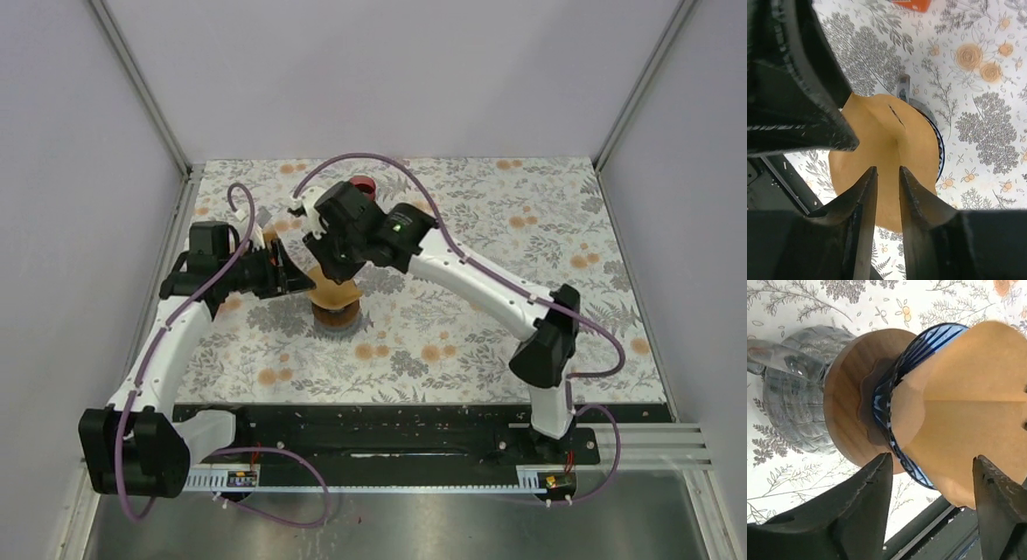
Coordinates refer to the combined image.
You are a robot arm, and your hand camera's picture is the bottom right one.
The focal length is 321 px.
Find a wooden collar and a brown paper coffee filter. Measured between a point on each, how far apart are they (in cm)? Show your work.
Wooden collar: at (848, 394), depth ~ 19.1 cm
Brown paper coffee filter: at (975, 424), depth ~ 18.2 cm
Offset across the image ~ 7.7 cm
Depth offset = 19.1 - 18.2 = 0.9 cm
Straight-line distance = sqrt(offset across the image**2 + depth offset**2) = sqrt(7.7**2 + 0.9**2) = 7.8 cm
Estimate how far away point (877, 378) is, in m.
0.202
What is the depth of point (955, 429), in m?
0.178
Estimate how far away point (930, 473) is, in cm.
15.3
